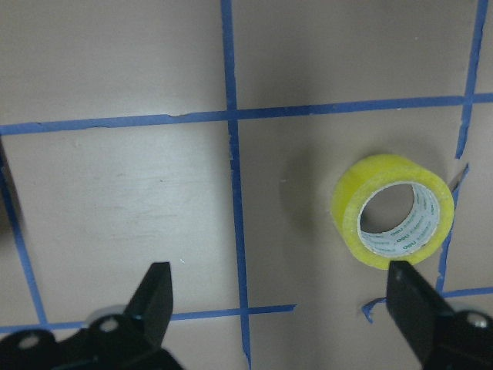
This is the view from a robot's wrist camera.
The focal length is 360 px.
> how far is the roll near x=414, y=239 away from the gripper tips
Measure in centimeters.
My estimate: 26.8 centimeters.
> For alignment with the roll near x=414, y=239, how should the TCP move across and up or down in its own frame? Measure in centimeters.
It's 15.3 centimeters to the right and 6.3 centimeters down in the gripper's frame.
